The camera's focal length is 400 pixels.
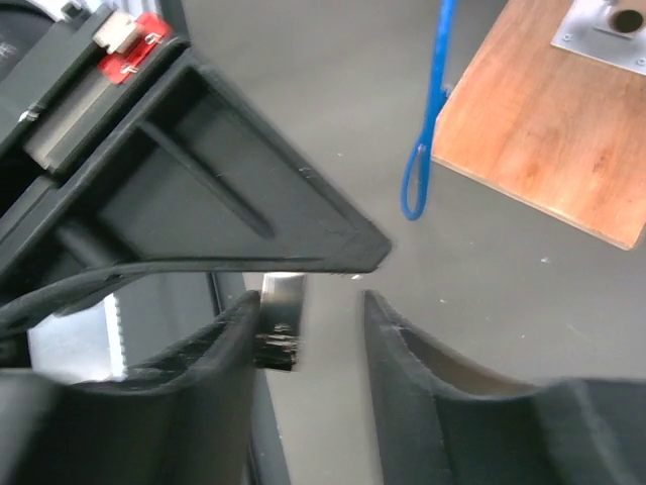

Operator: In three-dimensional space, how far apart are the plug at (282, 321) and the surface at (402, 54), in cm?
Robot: 44.0 centimeters
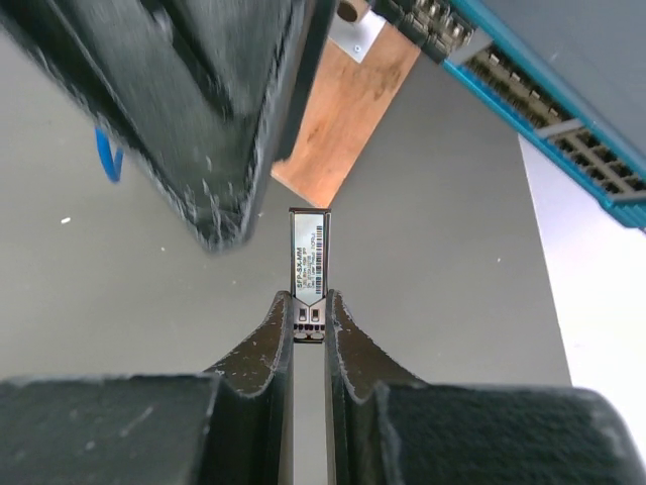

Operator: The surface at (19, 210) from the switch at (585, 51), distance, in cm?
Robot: 44.0 centimeters
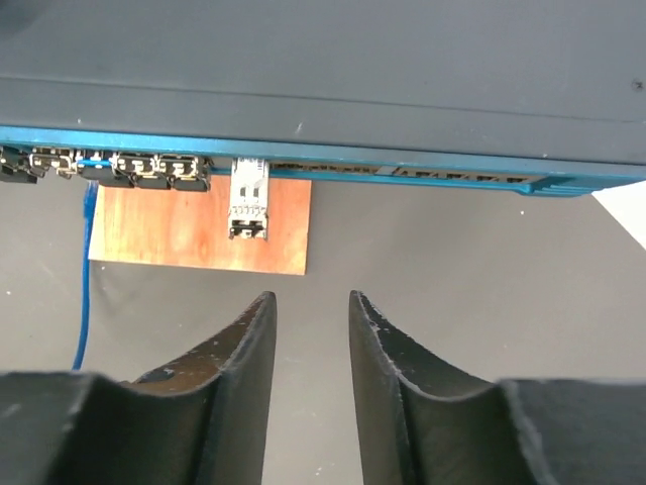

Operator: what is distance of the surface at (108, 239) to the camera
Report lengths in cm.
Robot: 40.6 centimeters
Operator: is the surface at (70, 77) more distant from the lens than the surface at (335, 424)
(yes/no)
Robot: no
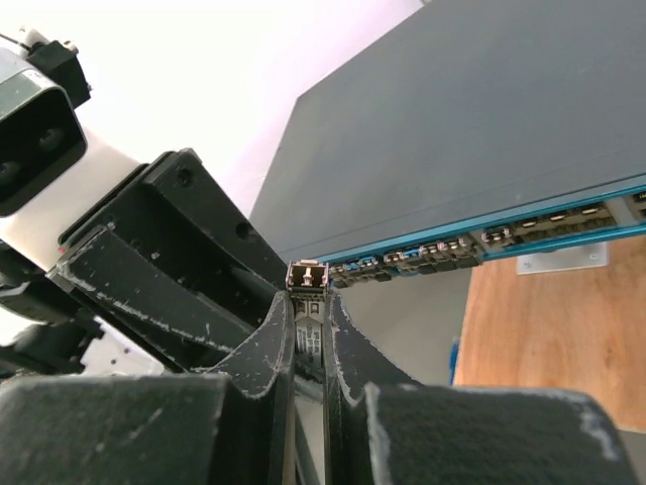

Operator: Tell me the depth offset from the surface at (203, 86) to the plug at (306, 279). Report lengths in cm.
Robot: -56.5 centimeters
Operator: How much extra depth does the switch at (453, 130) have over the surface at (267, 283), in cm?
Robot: 10.0 centimeters
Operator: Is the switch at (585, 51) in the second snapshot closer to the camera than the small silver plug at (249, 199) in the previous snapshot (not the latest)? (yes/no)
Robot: no
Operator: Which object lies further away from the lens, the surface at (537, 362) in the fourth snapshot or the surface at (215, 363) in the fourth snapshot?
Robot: the surface at (537, 362) in the fourth snapshot
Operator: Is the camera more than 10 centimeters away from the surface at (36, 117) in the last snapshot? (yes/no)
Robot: yes
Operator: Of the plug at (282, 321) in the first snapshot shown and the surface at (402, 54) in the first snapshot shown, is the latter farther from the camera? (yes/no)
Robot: yes
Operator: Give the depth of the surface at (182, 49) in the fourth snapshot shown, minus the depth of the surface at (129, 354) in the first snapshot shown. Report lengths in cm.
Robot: 22.7 centimeters
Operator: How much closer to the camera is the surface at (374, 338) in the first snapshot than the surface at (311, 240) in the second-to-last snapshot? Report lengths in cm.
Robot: 33.9 centimeters
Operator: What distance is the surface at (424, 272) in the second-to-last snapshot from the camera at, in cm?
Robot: 45.1 centimeters
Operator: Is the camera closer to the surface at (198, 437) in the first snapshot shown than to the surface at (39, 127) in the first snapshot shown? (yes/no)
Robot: yes
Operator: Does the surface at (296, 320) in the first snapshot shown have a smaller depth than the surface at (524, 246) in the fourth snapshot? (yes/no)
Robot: yes
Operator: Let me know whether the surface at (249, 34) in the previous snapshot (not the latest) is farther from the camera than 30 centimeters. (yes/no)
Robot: no
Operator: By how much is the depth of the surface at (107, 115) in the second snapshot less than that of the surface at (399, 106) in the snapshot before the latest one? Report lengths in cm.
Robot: 6.0 centimeters
